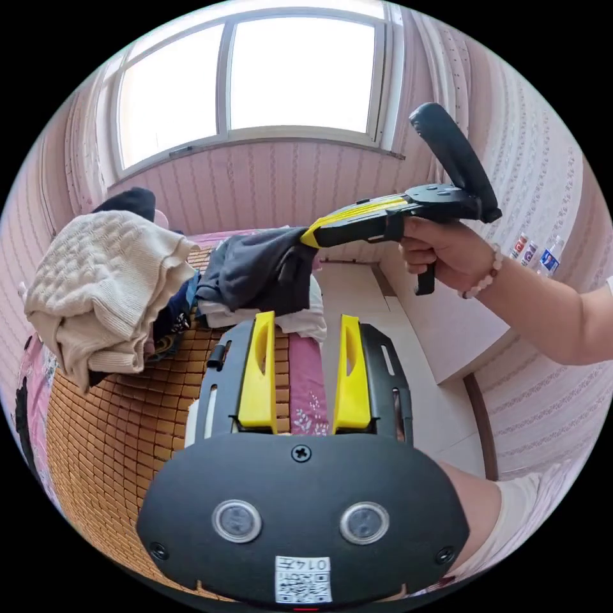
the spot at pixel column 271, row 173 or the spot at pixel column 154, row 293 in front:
The spot at pixel column 154, row 293
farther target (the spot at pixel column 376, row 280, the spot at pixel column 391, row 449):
The spot at pixel column 376, row 280
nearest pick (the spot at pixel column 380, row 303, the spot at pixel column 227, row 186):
The spot at pixel column 227, row 186
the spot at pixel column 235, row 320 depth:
459mm
